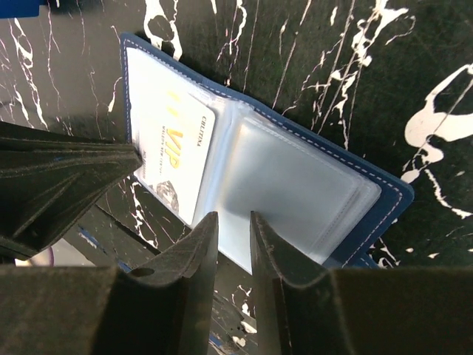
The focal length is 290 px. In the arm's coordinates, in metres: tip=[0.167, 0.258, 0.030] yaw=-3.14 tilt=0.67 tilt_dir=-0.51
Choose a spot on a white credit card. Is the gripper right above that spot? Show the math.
White credit card: pixel (174, 125)
Spot straight below the gripper: (242, 211)
Gap right in the image ≈ -0.043 m
Gap up in the image ≈ 0.039 m
Image right, in the arm's axes = (cos(yaw), sin(yaw)) = (cos(-3.14), sin(-3.14)) = (-1.000, -0.002)
Image up, in the arm's axes = (-sin(yaw), cos(yaw)) = (0.002, -1.000)
Move = gap right * image right + gap up * image up = -0.043 * (-1.000, -0.002) + 0.039 * (0.002, -1.000) = (0.043, -0.039) m
New position = tip + move = (0.167, 0.258) + (0.043, -0.039) = (0.210, 0.219) m
Length of the move = sqrt(0.043^2 + (-0.039)^2) = 0.058 m
Lined up (within 0.02 m)? 0.058 >= 0.02, so no
